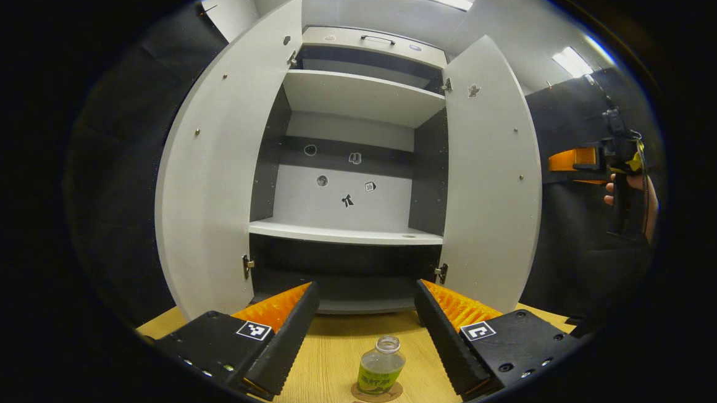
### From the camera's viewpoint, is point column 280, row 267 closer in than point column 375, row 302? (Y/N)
N.

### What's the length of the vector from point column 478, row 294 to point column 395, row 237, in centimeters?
23.4 cm.

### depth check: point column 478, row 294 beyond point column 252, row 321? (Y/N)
Y.

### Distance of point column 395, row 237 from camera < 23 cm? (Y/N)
N.

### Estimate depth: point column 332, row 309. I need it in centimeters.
39.6 cm.

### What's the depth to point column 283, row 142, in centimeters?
62.1 cm.

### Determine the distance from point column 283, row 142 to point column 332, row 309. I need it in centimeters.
58.7 cm.

